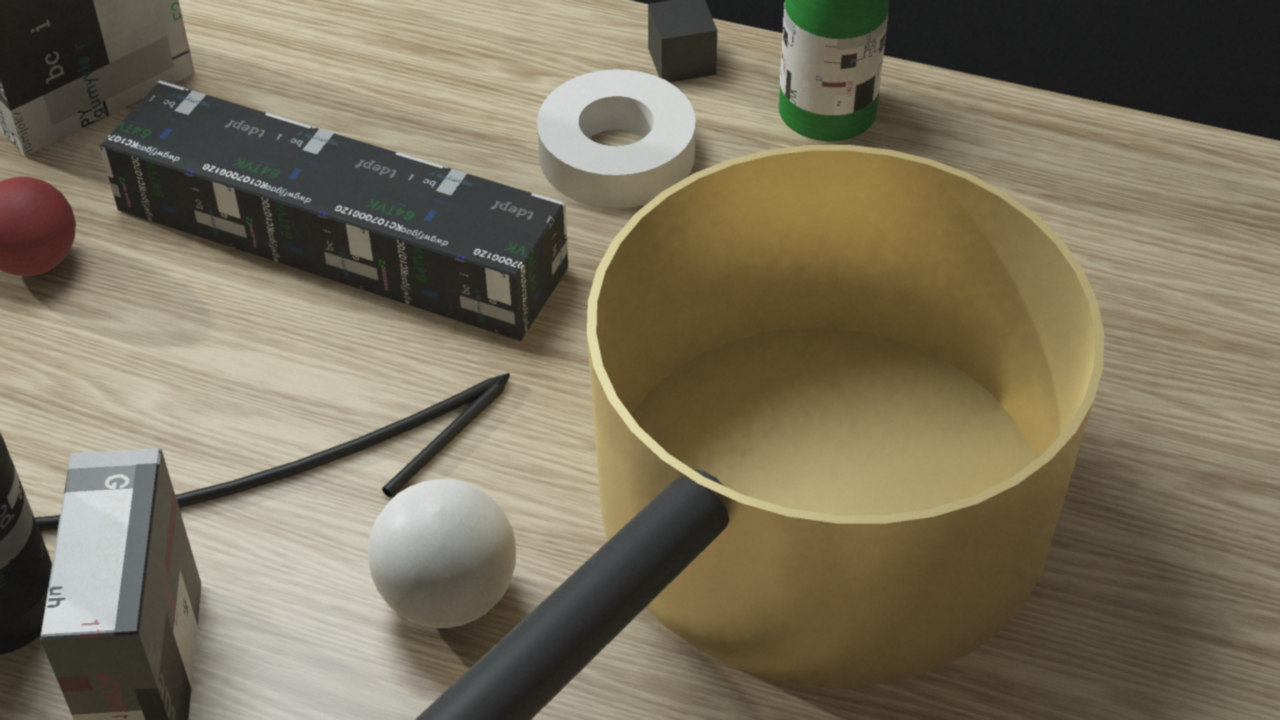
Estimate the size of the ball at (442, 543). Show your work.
Physical size ≈ 4.9 cm
Edges: (442, 480), (442, 627)
Apparent size = 627 − 480 = 147 px
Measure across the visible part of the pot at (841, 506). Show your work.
Physical size ≈ 16.5 cm
Edges: (593, 406), (1034, 584)
Apparent size = √((1034 − 593)² + (584 − 406)²) = 476 px
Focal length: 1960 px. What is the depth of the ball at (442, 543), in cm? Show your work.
Depth = focal length × physical size ÷ apparent size = 1960 × 4.9 ÷ 147 = 65.3 cm
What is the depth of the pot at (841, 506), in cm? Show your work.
Depth = focal length × physical size ÷ apparent size = 1960 × 16.5 ÷ 476 = 67.9 cm
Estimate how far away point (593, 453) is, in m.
0.73
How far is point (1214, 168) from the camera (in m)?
0.83
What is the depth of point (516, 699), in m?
0.53
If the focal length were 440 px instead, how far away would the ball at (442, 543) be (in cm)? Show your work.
Depth = focal length × physical size ÷ apparent size = 440 × 4.9 ÷ 147 = 14.7 cm
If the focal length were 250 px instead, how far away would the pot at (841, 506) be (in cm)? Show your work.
Depth = focal length × physical size ÷ apparent size = 250 × 16.5 ÷ 476 = 8.7 cm
